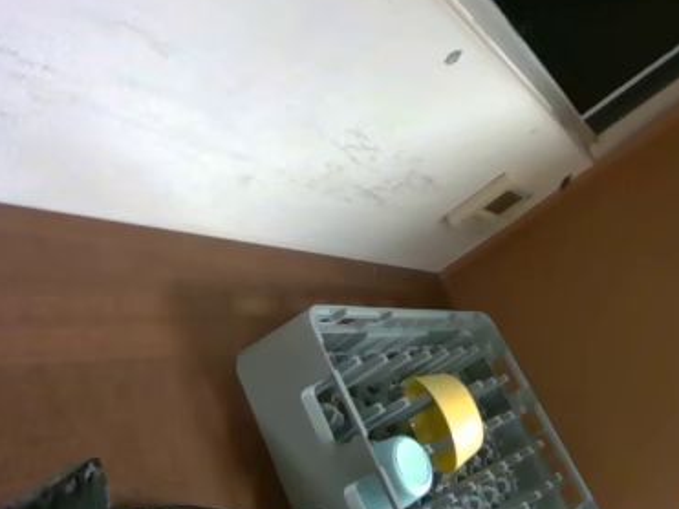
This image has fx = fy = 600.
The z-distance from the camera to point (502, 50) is 63.0 centimetres.
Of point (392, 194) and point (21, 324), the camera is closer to point (21, 324).
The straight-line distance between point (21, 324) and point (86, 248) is 11.0 centimetres.
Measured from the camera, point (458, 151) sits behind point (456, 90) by 11.9 centimetres.
